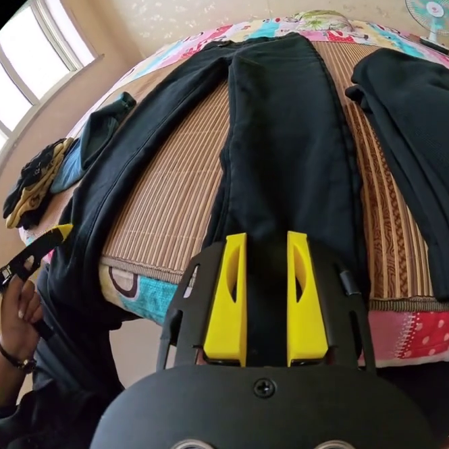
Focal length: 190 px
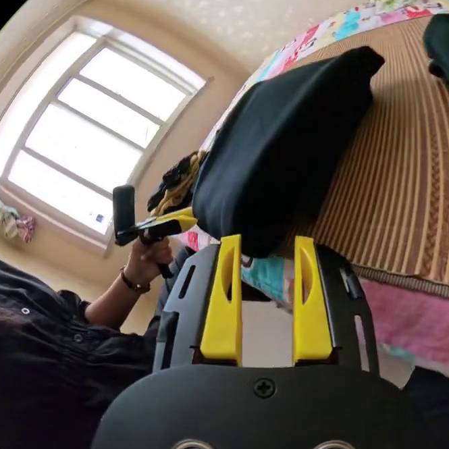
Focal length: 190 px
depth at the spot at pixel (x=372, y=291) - 11.8 centimeters
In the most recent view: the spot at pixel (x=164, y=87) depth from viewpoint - 159.8 centimeters
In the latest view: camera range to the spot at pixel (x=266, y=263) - 25.2 centimeters
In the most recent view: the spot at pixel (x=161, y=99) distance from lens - 159.7 centimeters
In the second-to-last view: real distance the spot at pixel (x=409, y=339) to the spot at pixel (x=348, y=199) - 14.4 centimeters
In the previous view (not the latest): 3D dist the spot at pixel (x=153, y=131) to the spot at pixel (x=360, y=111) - 32.6 centimeters
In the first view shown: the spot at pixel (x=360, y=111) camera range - 20.7 centimeters
